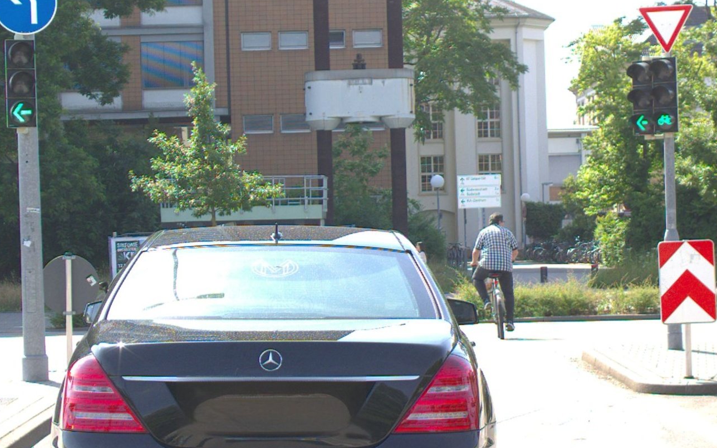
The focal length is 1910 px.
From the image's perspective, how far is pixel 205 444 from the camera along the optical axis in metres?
6.98

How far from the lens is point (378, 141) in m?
70.9

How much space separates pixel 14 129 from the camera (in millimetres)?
56131

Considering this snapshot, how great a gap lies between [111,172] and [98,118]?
9.69 m

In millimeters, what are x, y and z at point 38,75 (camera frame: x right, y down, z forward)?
(-9654, -4429, 57330)

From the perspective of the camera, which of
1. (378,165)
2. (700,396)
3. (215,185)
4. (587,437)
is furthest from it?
(378,165)

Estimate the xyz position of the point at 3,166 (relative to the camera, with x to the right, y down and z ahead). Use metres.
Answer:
(-10.62, -1.73, 56.88)

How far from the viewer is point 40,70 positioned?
57.3 metres

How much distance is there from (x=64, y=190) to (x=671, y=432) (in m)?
44.4

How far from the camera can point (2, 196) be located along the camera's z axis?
56.9m

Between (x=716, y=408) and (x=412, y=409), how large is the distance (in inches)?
370

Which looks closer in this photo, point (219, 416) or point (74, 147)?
point (219, 416)

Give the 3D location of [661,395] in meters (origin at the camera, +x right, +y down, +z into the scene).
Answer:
(2.74, 1.54, 17.25)

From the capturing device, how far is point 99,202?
6304 centimetres

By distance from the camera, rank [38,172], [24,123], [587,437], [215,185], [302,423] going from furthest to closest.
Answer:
[38,172] → [24,123] → [215,185] → [587,437] → [302,423]

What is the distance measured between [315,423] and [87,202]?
52.6 metres

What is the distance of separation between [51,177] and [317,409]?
5082 cm

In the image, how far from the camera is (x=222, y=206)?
4534cm

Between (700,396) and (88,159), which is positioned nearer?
(700,396)

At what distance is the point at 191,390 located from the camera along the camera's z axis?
7022 millimetres

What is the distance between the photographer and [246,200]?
4548 centimetres

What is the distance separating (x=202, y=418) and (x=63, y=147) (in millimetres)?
53433

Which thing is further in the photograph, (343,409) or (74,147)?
(74,147)
